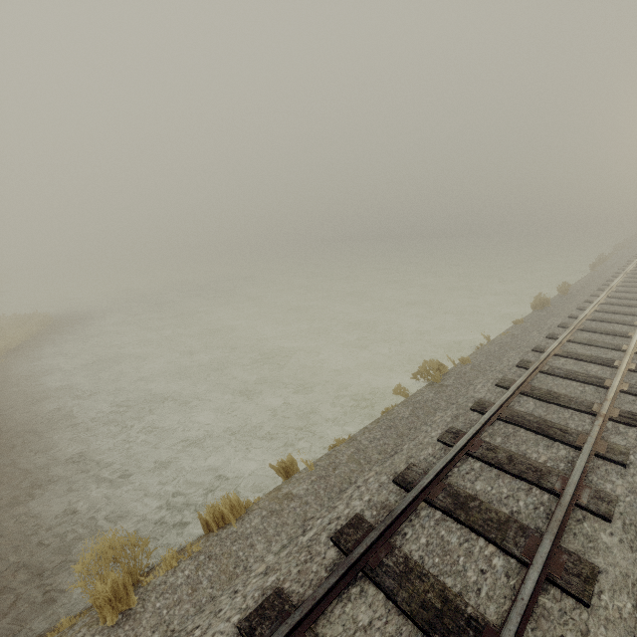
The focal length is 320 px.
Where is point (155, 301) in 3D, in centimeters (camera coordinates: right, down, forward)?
(-1270, -136, 2486)

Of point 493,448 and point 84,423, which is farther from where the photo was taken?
point 84,423

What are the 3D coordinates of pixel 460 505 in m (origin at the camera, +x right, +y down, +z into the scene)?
(2.06, 2.72, 4.64)

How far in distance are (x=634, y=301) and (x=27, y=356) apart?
26.9m

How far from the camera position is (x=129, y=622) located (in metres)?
3.69

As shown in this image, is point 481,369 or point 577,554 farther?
point 481,369

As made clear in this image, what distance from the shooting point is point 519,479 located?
16.7 ft

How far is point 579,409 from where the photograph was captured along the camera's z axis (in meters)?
6.61

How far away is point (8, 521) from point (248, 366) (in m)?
7.38

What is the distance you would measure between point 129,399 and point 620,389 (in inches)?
522

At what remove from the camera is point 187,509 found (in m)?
6.04

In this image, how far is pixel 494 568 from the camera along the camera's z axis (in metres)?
3.83

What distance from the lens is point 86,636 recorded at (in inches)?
142

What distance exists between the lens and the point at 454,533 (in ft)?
14.1

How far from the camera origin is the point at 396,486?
16.8 feet

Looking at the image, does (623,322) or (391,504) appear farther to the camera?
(623,322)

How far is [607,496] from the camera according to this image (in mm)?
4613

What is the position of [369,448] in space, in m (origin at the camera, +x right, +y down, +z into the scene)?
(1.00, 2.54, 6.22)

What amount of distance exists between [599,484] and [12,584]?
29.7 feet

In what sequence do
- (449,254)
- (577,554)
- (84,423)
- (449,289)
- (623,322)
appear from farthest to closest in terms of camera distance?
(449,254), (449,289), (623,322), (84,423), (577,554)

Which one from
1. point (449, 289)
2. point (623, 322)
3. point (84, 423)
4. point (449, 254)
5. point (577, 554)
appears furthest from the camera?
point (449, 254)

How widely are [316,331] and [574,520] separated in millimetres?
12549

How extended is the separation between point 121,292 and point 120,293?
1.96ft
